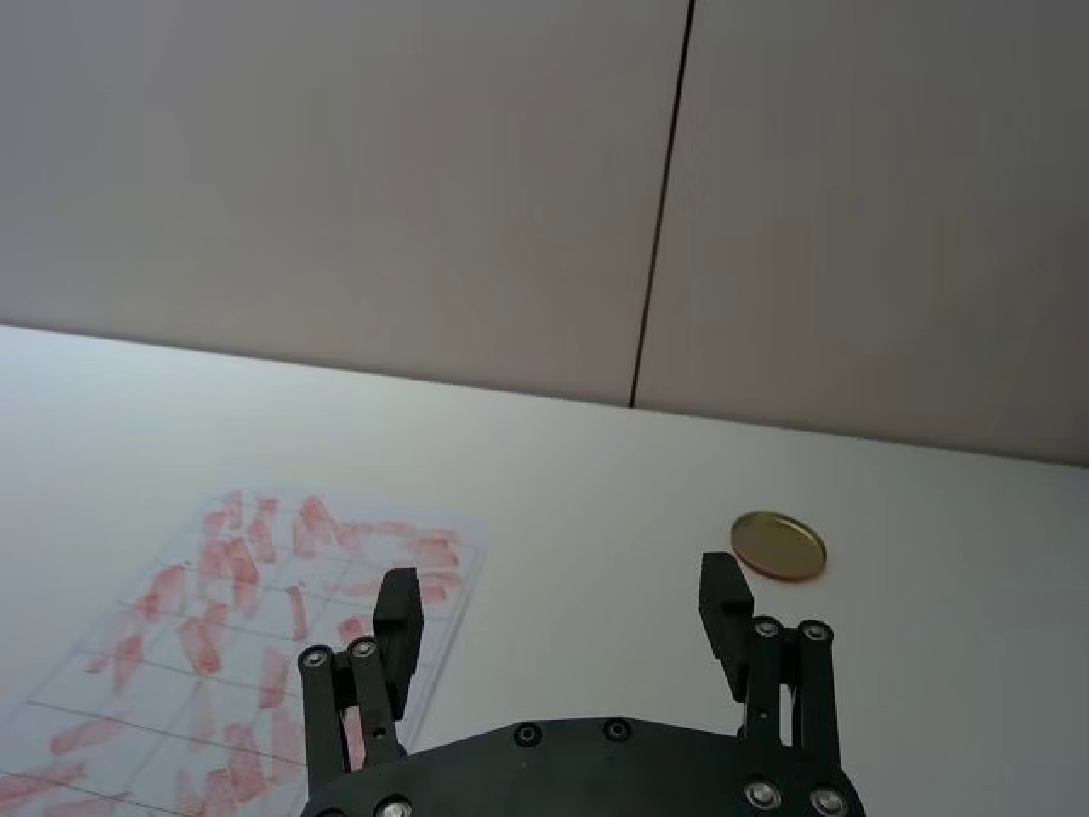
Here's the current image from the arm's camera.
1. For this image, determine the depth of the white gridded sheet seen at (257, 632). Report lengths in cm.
Depth: 38.5 cm.
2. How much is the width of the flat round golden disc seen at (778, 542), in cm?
About 6.5 cm across.
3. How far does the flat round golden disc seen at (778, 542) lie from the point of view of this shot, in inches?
I'd say 18.1 in.
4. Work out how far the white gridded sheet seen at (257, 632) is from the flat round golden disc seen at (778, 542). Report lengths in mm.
That's roughly 337 mm.
